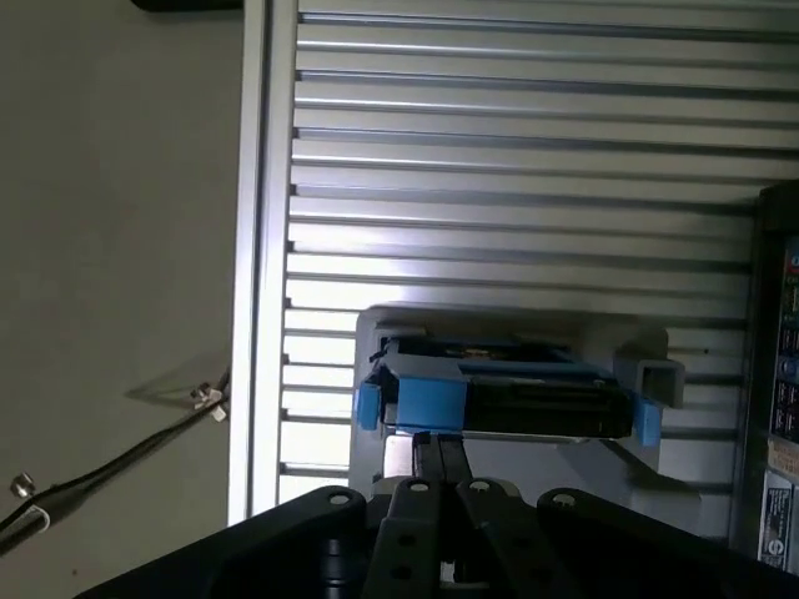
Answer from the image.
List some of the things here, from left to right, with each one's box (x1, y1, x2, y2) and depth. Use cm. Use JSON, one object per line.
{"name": "black plastic object", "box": [80, 437, 799, 599], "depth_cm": 8.7}
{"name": "blue and black device", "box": [356, 336, 655, 439], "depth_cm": 18.8}

